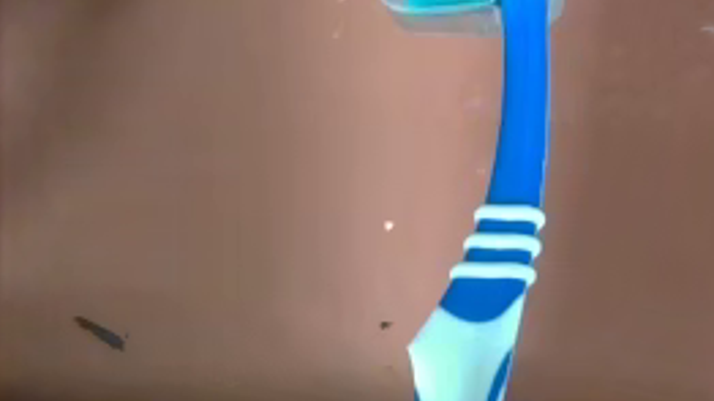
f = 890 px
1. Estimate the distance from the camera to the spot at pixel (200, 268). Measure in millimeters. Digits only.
232
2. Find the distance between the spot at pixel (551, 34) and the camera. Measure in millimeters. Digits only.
214
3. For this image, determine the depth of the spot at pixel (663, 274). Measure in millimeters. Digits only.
212
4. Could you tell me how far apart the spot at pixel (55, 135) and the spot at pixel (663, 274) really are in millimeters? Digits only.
159
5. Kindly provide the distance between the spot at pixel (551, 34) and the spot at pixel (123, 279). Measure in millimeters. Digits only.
126
